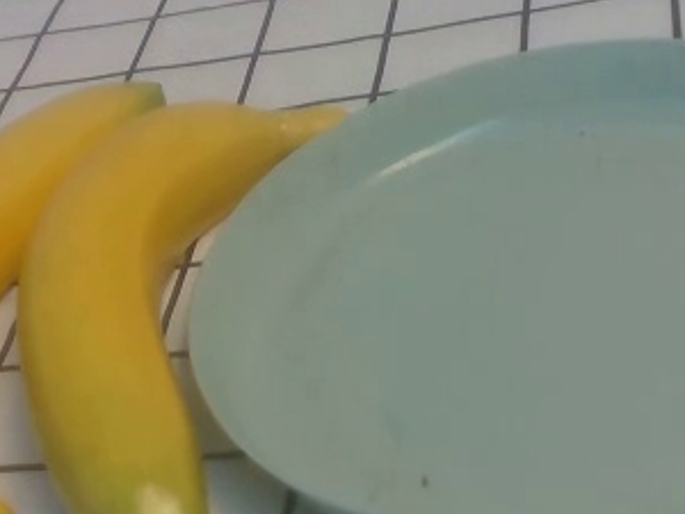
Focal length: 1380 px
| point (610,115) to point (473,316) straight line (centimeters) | 8.1 |
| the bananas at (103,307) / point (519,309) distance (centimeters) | 9.9 |
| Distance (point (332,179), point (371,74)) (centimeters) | 8.5 |
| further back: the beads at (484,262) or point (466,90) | beads not found |
